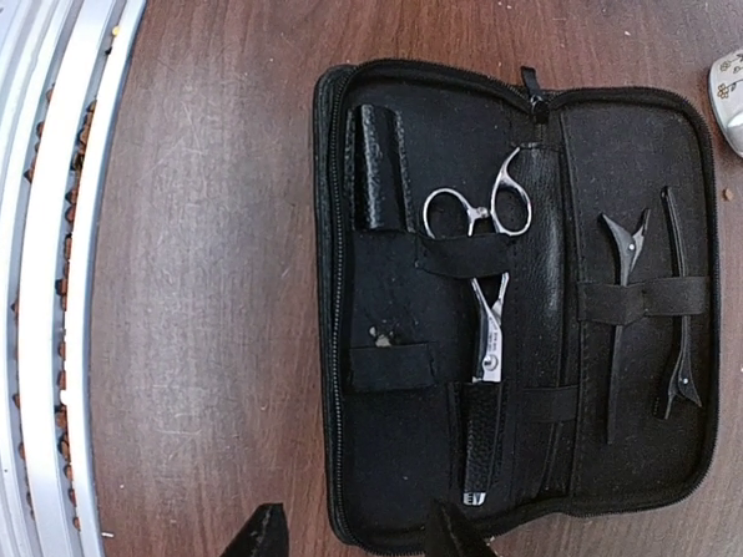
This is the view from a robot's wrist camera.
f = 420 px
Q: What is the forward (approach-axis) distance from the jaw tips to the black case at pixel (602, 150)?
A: Approximately 12.9 cm.
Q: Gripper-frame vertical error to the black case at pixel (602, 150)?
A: Up by 8.3 cm.
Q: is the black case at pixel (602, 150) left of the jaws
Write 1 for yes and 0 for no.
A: 0
